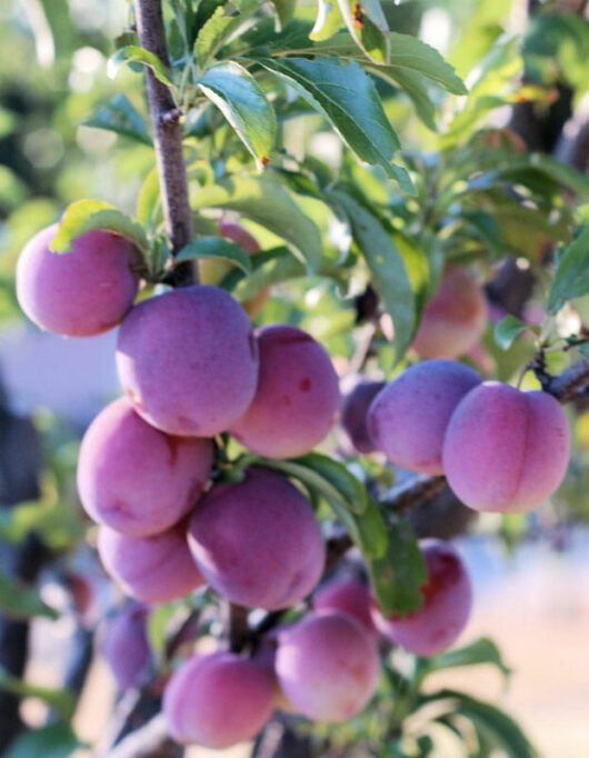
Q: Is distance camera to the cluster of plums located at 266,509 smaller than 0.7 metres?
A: yes
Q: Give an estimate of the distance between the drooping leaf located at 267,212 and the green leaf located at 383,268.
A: 0.052 metres
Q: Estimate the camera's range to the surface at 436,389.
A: 0.460 metres
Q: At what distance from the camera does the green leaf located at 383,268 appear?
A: 0.494 metres
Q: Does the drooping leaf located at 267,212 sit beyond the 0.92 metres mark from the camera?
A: no
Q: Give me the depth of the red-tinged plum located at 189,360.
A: 0.432 metres
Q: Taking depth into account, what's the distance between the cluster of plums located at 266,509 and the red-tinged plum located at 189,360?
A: 0.080 metres
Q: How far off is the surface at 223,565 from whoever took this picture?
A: 0.474 metres
